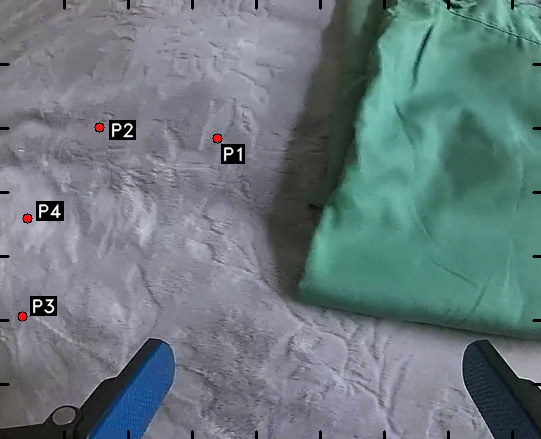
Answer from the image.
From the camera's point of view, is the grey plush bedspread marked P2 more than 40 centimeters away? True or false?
False.
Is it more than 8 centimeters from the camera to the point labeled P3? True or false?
True.
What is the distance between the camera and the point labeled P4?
Roughly 21.6 centimeters.
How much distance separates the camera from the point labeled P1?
Roughly 22.2 centimeters.
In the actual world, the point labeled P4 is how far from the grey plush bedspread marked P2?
Roughly 8.8 centimeters.
